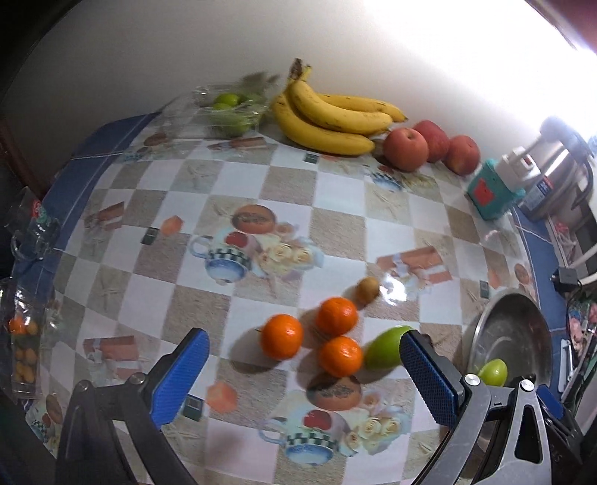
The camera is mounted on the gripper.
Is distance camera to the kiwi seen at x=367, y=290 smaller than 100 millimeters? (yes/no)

no

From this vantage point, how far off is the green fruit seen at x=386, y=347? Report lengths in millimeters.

roughly 181 millimeters

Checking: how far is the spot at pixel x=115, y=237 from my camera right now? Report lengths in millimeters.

roughly 235 millimeters

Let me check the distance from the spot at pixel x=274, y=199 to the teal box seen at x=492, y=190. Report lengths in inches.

roughly 13.7 inches

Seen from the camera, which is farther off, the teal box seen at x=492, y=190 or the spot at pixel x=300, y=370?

the teal box seen at x=492, y=190

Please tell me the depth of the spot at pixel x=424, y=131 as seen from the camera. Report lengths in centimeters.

roughly 31.3 centimeters

